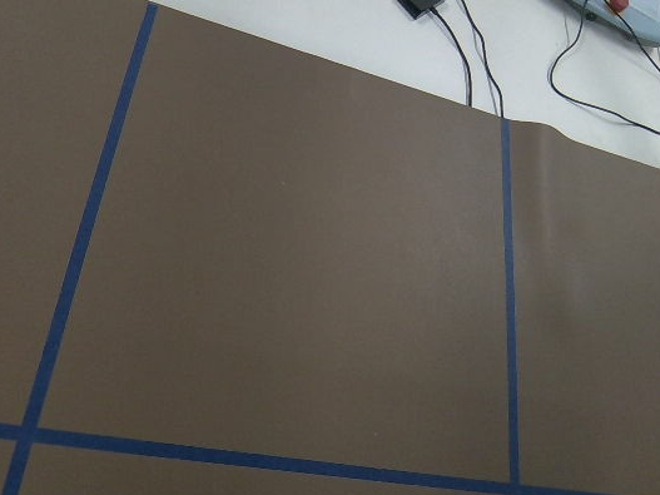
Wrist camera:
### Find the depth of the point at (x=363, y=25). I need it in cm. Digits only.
78.8

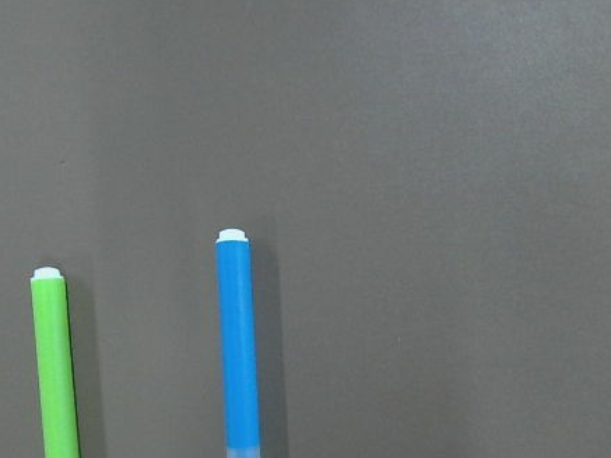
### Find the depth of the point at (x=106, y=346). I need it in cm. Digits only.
31.1

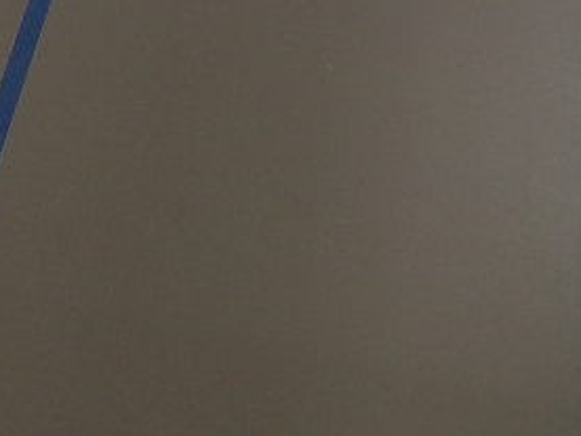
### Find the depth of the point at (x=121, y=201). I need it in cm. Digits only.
49.7

